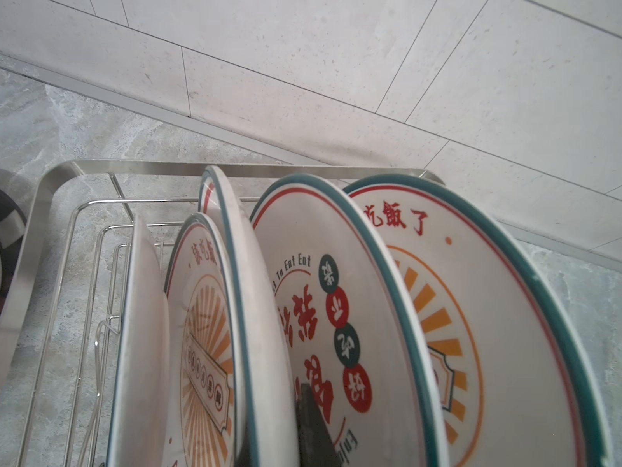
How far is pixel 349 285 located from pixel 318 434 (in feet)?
0.153

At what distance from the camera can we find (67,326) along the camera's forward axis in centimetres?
20.8

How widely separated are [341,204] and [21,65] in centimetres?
48.7

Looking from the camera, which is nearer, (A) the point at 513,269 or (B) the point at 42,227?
(A) the point at 513,269

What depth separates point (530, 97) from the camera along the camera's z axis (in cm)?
30.2

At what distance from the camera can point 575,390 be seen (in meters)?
0.079

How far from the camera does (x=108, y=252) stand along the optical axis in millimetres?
245

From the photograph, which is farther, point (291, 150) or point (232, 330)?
point (291, 150)

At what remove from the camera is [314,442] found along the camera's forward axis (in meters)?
0.062

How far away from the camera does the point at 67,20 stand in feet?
0.945

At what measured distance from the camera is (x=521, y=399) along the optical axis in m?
0.095

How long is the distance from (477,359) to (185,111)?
41.1 centimetres

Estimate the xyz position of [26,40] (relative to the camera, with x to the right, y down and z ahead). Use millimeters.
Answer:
(-366, -233, 312)

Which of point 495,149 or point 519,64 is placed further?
point 495,149

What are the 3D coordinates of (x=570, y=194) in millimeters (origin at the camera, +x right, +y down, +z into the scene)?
(335, -45, 391)

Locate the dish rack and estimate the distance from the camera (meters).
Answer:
(15,283), 0.125 meters

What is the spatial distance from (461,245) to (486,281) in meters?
0.016

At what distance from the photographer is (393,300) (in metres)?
0.076
